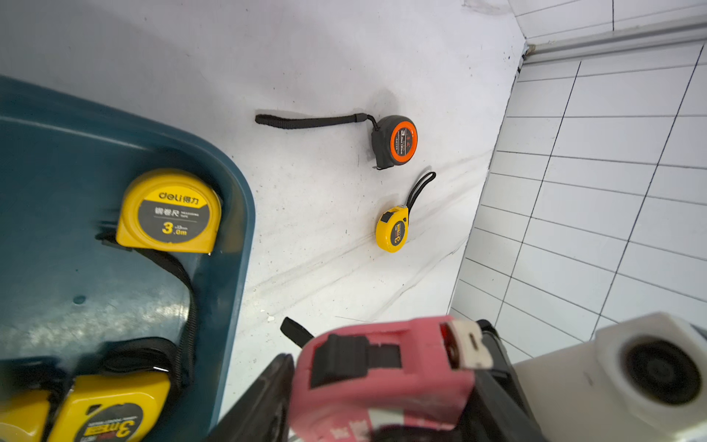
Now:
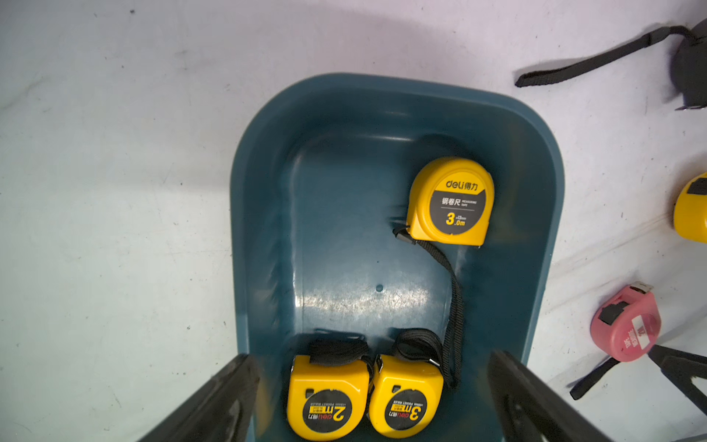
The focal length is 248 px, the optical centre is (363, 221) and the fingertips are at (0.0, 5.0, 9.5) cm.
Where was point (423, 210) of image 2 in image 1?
[130, 218]
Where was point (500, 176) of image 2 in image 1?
[224, 195]
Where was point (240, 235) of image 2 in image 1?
out of view
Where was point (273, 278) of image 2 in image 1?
out of view
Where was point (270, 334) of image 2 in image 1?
out of view
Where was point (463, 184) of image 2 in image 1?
[180, 197]
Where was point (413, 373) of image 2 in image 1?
[121, 387]
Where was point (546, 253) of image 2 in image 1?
[241, 267]
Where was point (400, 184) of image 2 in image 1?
[116, 188]
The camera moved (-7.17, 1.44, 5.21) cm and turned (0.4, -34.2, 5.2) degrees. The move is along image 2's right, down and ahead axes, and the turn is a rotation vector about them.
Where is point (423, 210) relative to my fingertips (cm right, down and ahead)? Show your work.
Match in image 1: (130, 218)
Lens distortion: small
Without the rotation = (130, 218) rotated by (-0.4, 34.2, -5.2) degrees = (324, 230)
Parallax in x = 324 − 423 = -99 px
Pixels from centre = 324 − 363 = -39 px
Depth = (focal length × move right − pixels from centre × move ahead) ÷ parallax = (248 × (-7.17) − (-39) × 5.21) ÷ (-99) = (-1778.16 − (-203.19)) ÷ (-99) = -1574.97 ÷ (-99) = 15.9 cm
Right of the camera = (x − centre x) × depth ÷ focal length = (423 − 363) × 15.9 ÷ 248 = 3.8 cm
Down from the camera = (y − centre y) × depth ÷ focal length = (210 − 221) × 15.9 ÷ 248 = -0.7 cm
Offset = (right, down, depth) − fingertips = (3.8, -0.7, 15.9) − (0.0, 5.0, 9.5) = (3.8, -5.7, 6.4) cm
Would closing now pinch that exact spot? no
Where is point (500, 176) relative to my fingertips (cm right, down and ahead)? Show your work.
Match in image 1: (224, 195)
Lens distortion: small
Without the rotation = (224, 195) rotated by (-0.4, 34.2, -5.2) degrees = (383, 205)
Parallax in x = 383 − 500 = -117 px
Pixels from centre = 383 − 363 = 20 px
Depth = (focal length × move right − pixels from centre × move ahead) ÷ parallax = (248 × (-7.17) − 20 × 5.21) ÷ (-117) = (-1778.16 − 104.2) ÷ (-117) = -1882.36 ÷ (-117) = 16.1 cm
Right of the camera ≈ 8.9 cm
Down from the camera ≈ -2.7 cm
Offset = (right, down, depth) − fingertips = (8.9, -2.7, 16.1) − (0.0, 5.0, 9.5) = (8.9, -7.7, 6.6) cm
Would closing now pinch that exact spot? no
